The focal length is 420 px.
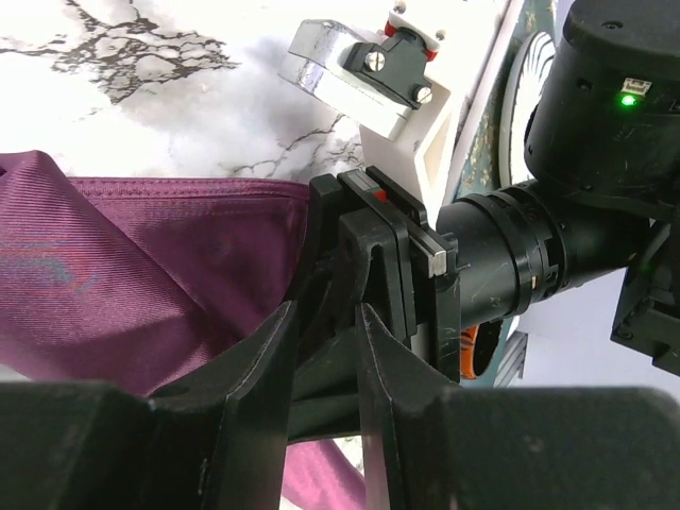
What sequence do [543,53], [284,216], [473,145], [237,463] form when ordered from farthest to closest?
1. [543,53]
2. [473,145]
3. [284,216]
4. [237,463]

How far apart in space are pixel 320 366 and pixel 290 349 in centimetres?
4.1

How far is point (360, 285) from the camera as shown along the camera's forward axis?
0.140 m

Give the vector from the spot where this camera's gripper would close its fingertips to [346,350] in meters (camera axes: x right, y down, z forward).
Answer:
(0.008, 0.016, 0.010)

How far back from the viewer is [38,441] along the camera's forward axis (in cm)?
3.0

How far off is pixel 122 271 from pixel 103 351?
3.0 cm

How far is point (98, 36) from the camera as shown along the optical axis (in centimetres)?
13.3

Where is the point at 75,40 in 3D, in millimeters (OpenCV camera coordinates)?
(-83, -68, 128)

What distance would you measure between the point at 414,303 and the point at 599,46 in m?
0.100

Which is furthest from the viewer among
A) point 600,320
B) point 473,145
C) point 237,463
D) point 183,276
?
point 600,320

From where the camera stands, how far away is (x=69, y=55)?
0.127 m

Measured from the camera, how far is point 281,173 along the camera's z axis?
0.208 meters

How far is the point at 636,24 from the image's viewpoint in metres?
0.130

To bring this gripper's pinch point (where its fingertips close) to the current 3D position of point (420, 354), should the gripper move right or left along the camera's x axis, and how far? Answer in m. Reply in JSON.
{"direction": "right", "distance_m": 0.037}

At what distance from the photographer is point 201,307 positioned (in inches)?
7.23

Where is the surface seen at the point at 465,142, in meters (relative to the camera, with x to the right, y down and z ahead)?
(0.106, -0.101, 0.359)

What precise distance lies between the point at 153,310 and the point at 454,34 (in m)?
0.145

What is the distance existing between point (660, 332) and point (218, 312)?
184 mm

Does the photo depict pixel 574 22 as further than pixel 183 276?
No

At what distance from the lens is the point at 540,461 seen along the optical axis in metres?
0.029

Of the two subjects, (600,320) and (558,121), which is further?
(600,320)

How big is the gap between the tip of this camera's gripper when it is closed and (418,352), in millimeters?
42

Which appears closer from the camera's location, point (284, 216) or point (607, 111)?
point (607, 111)

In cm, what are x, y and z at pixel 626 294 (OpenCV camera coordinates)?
(12.3, 1.5, 17.9)

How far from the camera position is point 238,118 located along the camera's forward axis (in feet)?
0.596

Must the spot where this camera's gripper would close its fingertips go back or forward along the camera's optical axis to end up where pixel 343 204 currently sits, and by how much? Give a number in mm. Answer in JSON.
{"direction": "forward", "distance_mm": 25}
